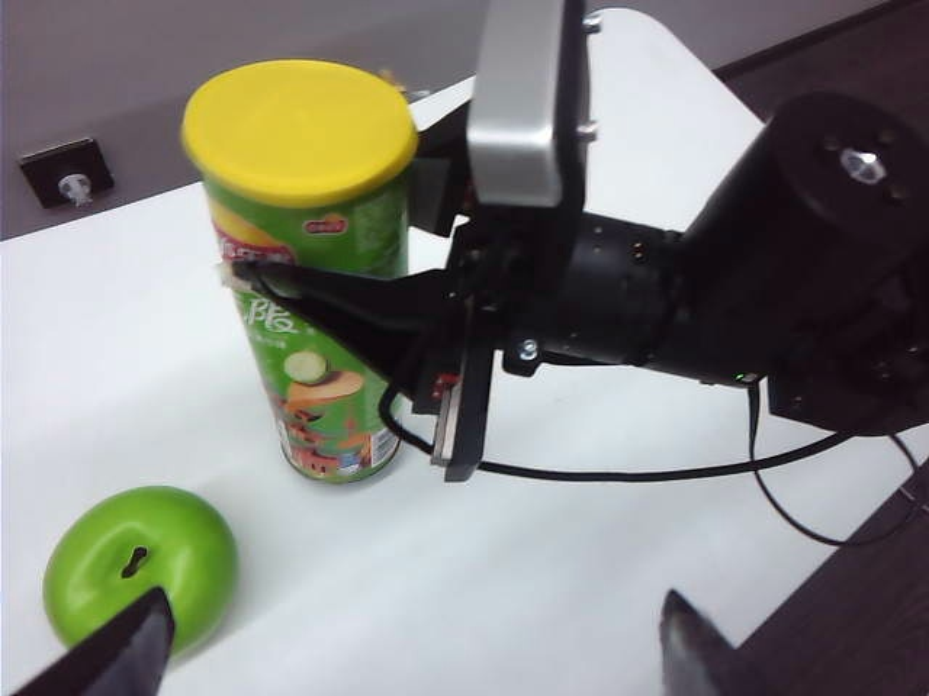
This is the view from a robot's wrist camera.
After a 0.3 m push forward along its pointing axis, is the end effector still shy of the apple at <150, 537>? Format: JSON Answer: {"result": false}
What translation, sideways and vertical only, points the jaws at the yellow lid at <292, 134>? I need it in meters. Format: JSON Use signs: + is right and down. Answer: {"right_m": -0.048, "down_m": -0.039}
how far in front of the tool tip is the yellow lid at <292, 134>, along the approach
I need it in meters. Format: JSON Answer: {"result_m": 0.142}
